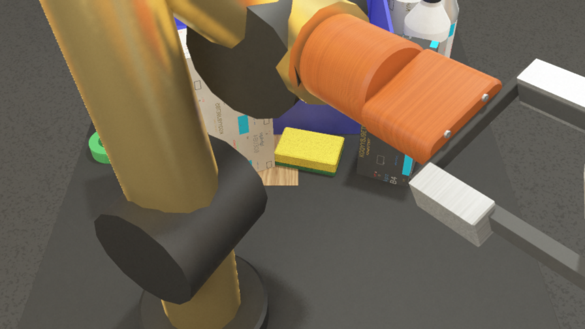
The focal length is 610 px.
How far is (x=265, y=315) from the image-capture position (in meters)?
0.65

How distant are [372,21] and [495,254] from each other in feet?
1.65

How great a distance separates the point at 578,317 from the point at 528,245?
3.978ft

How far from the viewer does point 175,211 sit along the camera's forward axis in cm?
50.0

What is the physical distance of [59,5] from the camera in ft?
1.25

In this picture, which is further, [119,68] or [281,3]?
[281,3]

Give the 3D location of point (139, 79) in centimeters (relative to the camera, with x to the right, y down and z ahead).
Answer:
(-10.6, -5.9, 41.8)

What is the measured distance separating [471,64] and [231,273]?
5.396 ft

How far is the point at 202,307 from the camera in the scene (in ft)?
1.96

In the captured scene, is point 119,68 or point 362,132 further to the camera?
point 362,132

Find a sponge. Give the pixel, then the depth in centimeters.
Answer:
(309, 151), 83.7 centimeters

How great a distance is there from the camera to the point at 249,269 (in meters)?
0.69

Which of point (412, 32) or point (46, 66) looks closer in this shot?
point (412, 32)

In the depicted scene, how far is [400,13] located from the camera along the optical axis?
0.98 meters

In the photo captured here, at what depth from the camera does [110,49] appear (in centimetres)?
39.9

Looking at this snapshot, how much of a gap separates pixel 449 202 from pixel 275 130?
576 mm

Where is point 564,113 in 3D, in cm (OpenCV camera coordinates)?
(16.0, -3.0, 35.7)

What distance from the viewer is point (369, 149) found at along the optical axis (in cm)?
79.9
